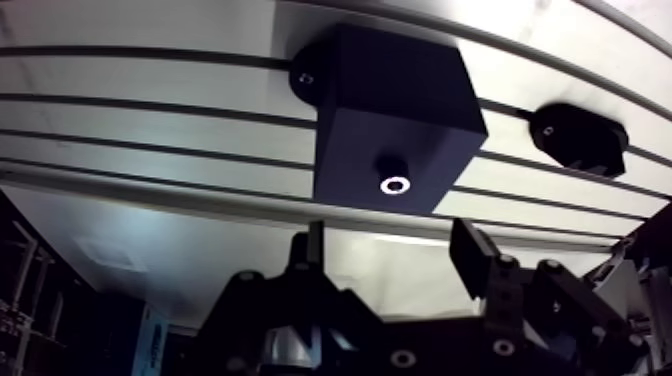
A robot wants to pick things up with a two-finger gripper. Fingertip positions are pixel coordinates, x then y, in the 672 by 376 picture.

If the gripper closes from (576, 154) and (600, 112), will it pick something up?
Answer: Yes

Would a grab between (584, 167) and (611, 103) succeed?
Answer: Yes

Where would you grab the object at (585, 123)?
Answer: [[545, 158], [580, 108]]

